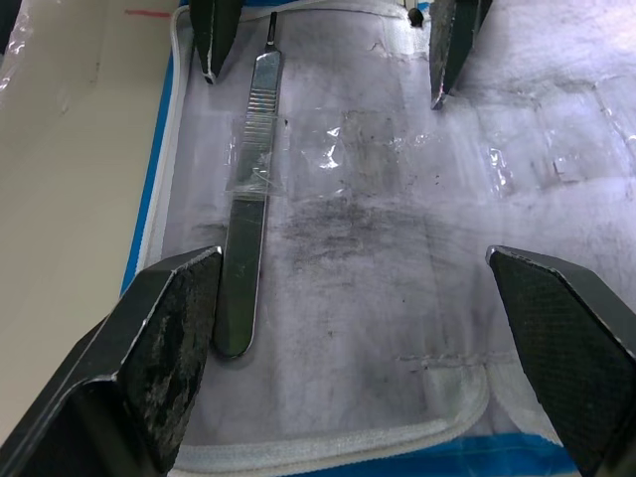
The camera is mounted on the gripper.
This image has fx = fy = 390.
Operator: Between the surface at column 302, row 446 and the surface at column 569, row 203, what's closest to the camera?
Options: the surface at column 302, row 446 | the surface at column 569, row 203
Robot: the surface at column 302, row 446
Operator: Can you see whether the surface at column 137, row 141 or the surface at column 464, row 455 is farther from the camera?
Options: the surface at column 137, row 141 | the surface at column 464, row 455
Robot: the surface at column 137, row 141
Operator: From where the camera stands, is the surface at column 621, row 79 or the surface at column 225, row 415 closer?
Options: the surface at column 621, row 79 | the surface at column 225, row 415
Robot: the surface at column 225, row 415
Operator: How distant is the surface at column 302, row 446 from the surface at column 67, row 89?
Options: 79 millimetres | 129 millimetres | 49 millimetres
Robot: 129 millimetres
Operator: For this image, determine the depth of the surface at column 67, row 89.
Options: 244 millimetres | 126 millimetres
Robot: 126 millimetres
